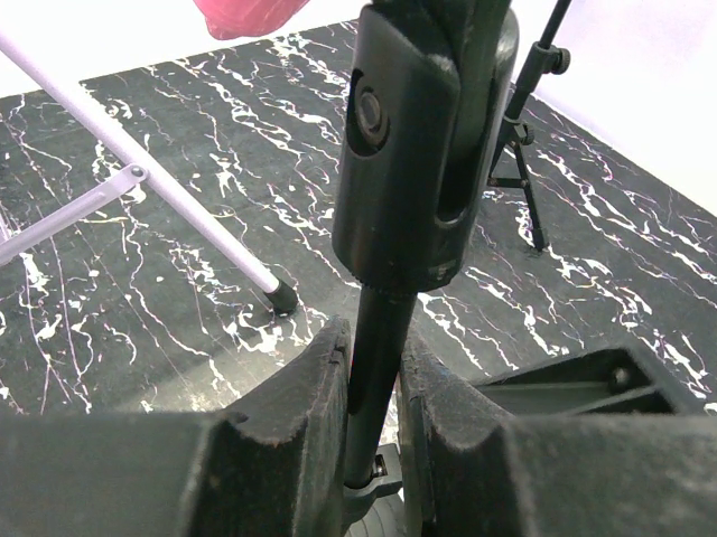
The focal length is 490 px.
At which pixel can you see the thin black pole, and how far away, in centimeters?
(376, 348), 10.0 centimeters

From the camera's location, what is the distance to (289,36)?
67.3 cm

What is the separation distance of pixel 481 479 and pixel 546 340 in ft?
1.320

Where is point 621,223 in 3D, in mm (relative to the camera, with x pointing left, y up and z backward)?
(-296, 51, -530)

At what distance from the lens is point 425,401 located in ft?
0.275

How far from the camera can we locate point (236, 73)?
0.592 metres

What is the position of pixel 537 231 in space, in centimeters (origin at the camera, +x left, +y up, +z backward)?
(-18.1, 3.8, -48.1)

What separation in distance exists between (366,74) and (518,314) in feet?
1.283

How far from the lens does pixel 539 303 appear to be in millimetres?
435

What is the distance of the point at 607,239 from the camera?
50.9 cm

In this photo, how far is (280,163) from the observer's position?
50.0 cm

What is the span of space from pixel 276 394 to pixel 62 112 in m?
0.529

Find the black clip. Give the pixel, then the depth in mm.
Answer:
(419, 147), 64 mm

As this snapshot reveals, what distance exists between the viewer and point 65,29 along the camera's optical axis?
1.689ft

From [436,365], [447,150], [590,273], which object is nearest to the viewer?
[447,150]

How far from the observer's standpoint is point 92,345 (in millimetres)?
346

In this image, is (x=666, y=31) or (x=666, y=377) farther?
(x=666, y=31)

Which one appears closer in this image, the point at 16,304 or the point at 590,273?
the point at 16,304

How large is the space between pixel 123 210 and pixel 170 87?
0.198 meters
